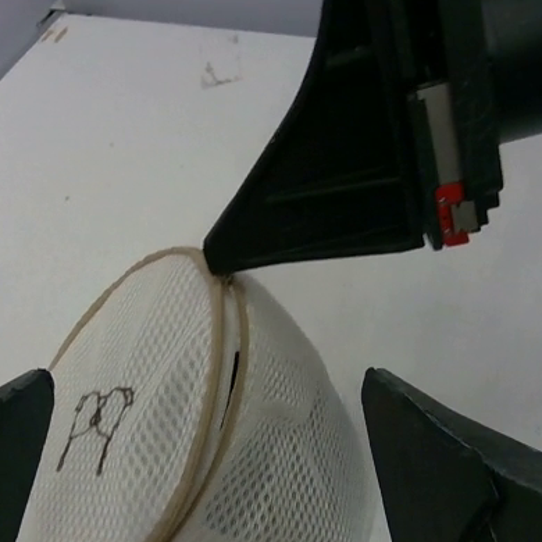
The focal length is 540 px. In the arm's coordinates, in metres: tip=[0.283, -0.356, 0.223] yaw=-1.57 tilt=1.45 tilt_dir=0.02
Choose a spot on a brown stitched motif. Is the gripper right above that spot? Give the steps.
Brown stitched motif: pixel (120, 399)
Spot straight below the gripper: (246, 443)
Offset right in the image ≈ -0.052 m
Offset up in the image ≈ 0.023 m
Image right, in the arm's axes = (cos(yaw), sin(yaw)) = (cos(-1.57), sin(-1.57)) = (0.001, -1.000)
Image up, in the arm's axes = (-sin(yaw), cos(yaw)) = (1.000, 0.001)
Move = offset right × image right + offset up × image up = -0.052 × (0.001, -1.000) + 0.023 × (1.000, 0.001) = (0.023, 0.052) m
Goal = tip + move = (0.283, -0.356) + (0.023, 0.052) = (0.306, -0.304) m
Length of the move = √(0.023² + 0.052²) = 0.057 m
Lined up (within 0.02 m)? 0.057 ≥ 0.02, so no
